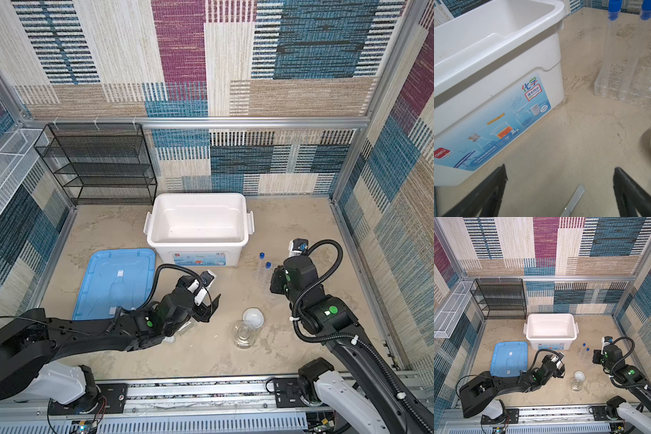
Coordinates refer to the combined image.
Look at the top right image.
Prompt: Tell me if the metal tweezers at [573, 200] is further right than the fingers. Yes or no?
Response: Yes.

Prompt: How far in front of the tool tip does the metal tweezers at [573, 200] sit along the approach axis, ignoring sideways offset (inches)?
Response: 1.5

